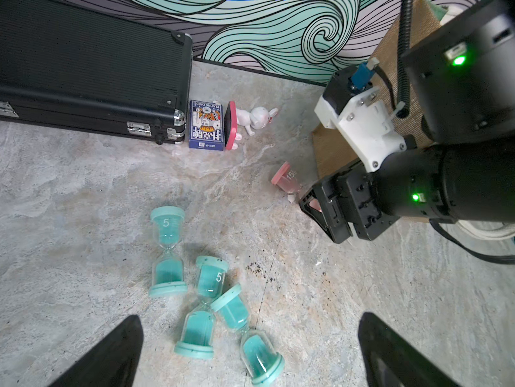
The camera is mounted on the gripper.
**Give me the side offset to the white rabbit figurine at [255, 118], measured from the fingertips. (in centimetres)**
right 1.0 cm

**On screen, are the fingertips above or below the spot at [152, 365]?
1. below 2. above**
2.

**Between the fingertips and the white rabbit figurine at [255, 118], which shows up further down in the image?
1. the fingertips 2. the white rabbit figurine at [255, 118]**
1.

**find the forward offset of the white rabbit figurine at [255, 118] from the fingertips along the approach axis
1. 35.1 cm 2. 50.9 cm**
1.

